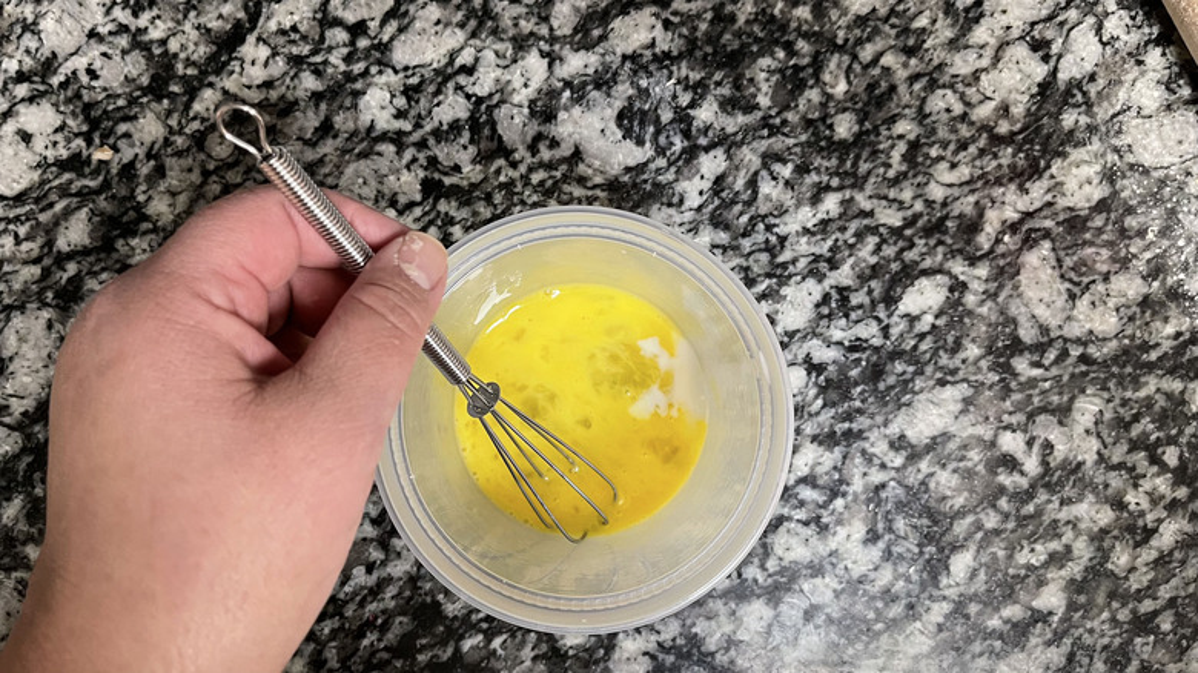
(1) With the gripper opened to 84 millimeters, will the clear plastic bowl at [653, 543] fit between the fingers? Reply YES or NO.
Solution: NO
(2) Please tell me how long the whisk handle is. Give it in millimeters. Just the number.
Solution: 87
(3) How about the beaten egg, does it exceed 100 millimeters across? Reply YES or NO.
Solution: NO
(4) Need depth of the beaten egg from the camera. Give it in millimeters. Just the number.
Solution: 371
(5) Not the length, the width: how wide is the bowl rim, in millimeters? Just the number.
Solution: 122
(6) What distance is the whisk at [435, 340] from the camera at, in millimeters? Just the number.
Solution: 312
(7) For this image, determine the depth of the whisk handle. Give it in millimeters. Just the number.
Solution: 283
